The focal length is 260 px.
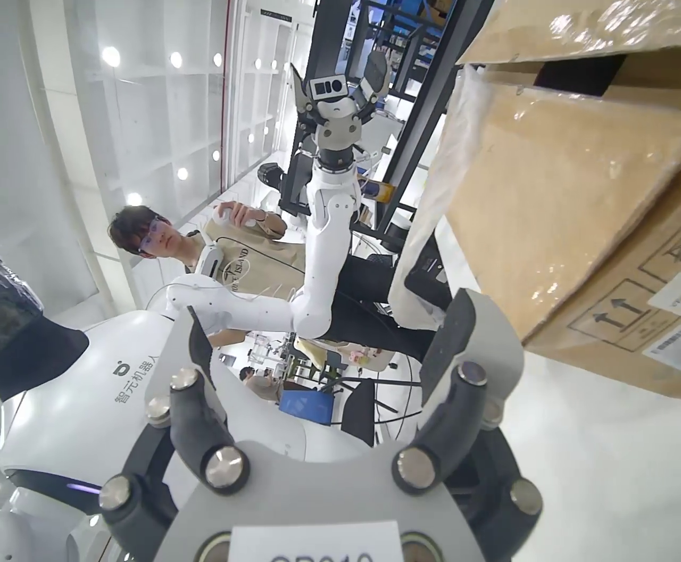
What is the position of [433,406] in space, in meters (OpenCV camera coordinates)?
(0.029, 0.036, 0.073)

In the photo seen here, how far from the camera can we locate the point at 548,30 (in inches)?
5.58

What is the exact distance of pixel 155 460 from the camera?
67mm

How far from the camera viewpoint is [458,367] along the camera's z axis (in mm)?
72

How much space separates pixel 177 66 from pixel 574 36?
4962 mm

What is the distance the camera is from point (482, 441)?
0.073 metres

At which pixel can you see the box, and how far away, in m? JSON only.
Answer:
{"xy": [558, 187], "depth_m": 0.122}

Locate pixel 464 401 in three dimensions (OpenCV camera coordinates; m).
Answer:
(0.035, 0.031, 0.066)

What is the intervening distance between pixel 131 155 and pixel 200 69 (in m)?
1.755

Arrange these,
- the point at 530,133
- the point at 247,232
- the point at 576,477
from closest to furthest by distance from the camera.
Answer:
the point at 530,133, the point at 576,477, the point at 247,232

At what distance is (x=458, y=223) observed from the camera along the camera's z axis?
222 millimetres

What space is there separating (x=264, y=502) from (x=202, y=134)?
5473mm

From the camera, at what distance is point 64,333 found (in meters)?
0.367

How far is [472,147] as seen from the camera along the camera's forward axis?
228 millimetres

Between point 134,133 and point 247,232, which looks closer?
point 247,232

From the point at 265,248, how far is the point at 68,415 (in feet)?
2.375

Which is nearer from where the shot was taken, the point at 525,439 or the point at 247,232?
the point at 525,439

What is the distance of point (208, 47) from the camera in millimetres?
3680
